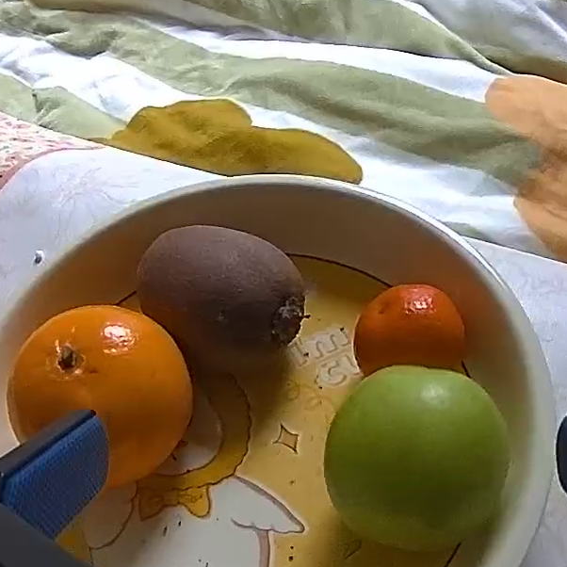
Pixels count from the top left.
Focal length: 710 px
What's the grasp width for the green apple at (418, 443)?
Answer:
0.051m
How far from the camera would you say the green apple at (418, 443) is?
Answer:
0.177m
